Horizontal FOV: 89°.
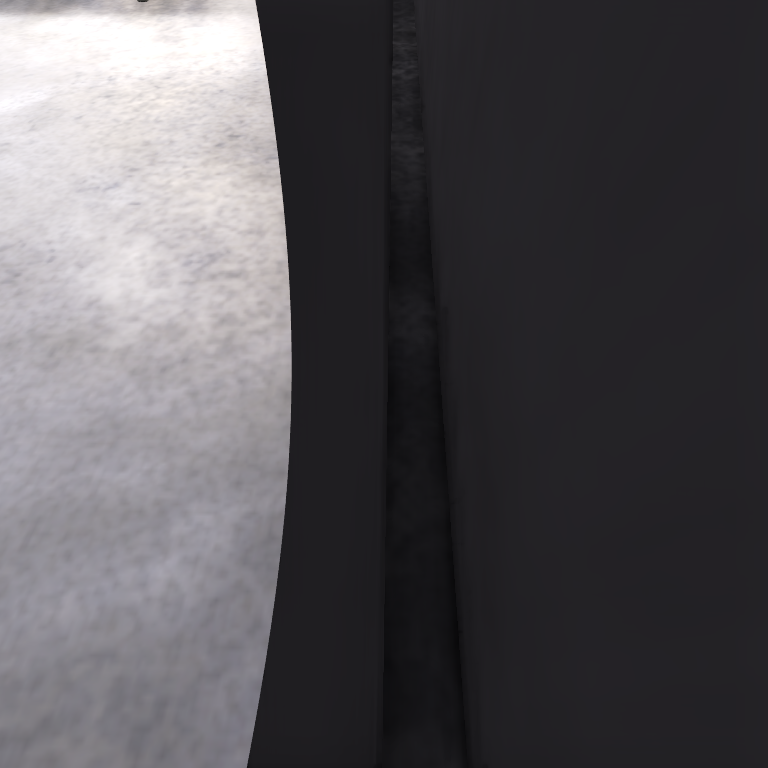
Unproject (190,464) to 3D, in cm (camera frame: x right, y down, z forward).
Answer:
(-32.5, 13.5, 65.1)

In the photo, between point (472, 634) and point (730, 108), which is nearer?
point (730, 108)

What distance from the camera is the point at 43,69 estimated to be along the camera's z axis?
4.977 ft

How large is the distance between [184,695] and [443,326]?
0.649 m

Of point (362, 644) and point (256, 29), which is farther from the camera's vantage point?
point (256, 29)

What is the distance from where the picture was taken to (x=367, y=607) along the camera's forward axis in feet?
0.308

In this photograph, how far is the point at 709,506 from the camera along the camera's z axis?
0.115 metres

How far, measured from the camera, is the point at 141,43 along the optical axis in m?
1.652

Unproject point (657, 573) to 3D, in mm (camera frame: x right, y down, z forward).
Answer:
(97, 67, 137)

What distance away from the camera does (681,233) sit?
0.417ft

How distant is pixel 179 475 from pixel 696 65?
2.375ft

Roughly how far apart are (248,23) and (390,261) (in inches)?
68.02

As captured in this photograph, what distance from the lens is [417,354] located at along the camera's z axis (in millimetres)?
769

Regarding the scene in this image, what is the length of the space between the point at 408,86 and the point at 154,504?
1569 millimetres

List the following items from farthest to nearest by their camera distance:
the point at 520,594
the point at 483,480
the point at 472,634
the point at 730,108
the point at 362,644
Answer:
the point at 472,634 → the point at 483,480 → the point at 520,594 → the point at 730,108 → the point at 362,644

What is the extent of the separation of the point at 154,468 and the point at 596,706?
2.210 ft

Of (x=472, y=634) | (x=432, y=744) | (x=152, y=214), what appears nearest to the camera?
(x=472, y=634)

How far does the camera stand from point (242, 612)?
1.760ft

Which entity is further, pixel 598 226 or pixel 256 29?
pixel 256 29

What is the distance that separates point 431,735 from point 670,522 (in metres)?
0.507

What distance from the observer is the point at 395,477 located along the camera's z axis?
63.6cm

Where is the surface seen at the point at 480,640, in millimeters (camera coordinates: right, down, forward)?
(99, 263, 397)

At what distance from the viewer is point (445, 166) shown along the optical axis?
2.287 ft
